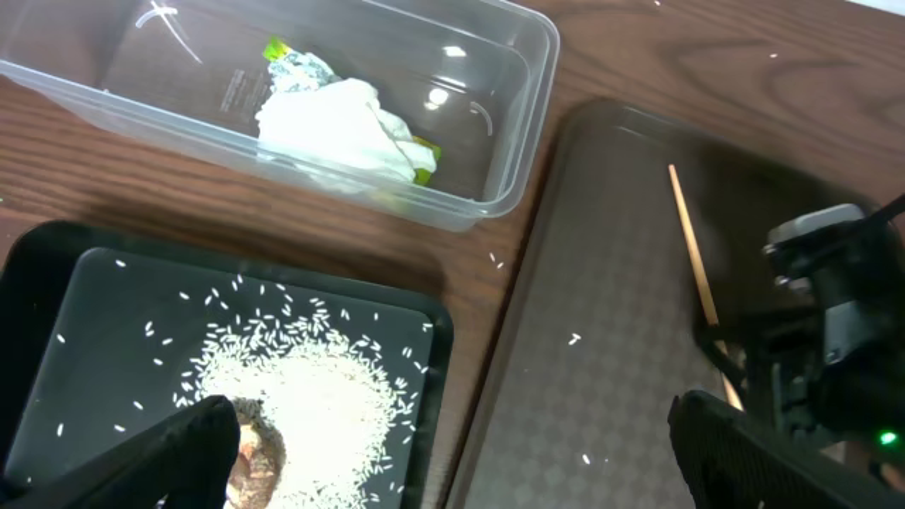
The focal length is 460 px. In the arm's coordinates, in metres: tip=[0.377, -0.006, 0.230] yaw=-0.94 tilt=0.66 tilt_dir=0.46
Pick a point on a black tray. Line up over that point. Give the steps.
Black tray: pixel (86, 299)
Spot straight below the gripper: (407, 365)
Gap right in the picture: about -0.218 m
Gap up in the picture: about 0.041 m
Picture right, in the arm's axes = (cos(yaw), sin(yaw)) = (cos(-0.94), sin(-0.94)) = (0.590, -0.808)
Picture up, in the arm's axes = (-sin(yaw), cos(yaw)) = (0.808, 0.590)
Move = gap right * picture right + gap up * picture up = -0.218 * (0.590, -0.808) + 0.041 * (0.808, 0.590) = (-0.095, 0.200) m
Target = tip + move = (0.377, -0.006) + (-0.095, 0.200) = (0.282, 0.194) m
Length of the move = sqrt((-0.095)^2 + 0.200^2) = 0.221 m
Lined up to begin with (within 0.02 m)? 0.221 >= 0.02, so no
